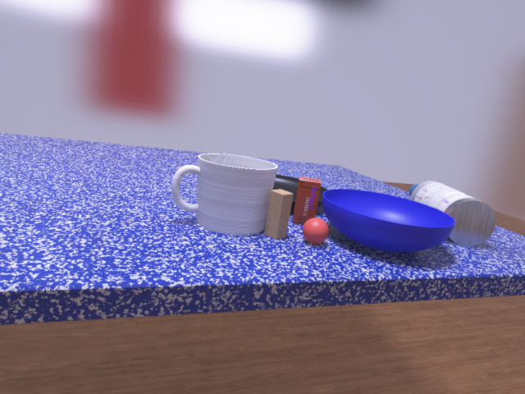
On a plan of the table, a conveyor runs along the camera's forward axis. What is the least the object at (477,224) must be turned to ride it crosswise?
approx. 86 deg
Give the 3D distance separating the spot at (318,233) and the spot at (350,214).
approx. 4.2 centimetres
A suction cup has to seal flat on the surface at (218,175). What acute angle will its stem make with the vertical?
approx. 86 deg
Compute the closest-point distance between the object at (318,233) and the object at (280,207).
approx. 1.8 centimetres
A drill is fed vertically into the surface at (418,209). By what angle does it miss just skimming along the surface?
approx. 9 deg
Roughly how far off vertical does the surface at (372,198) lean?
approx. 9 deg
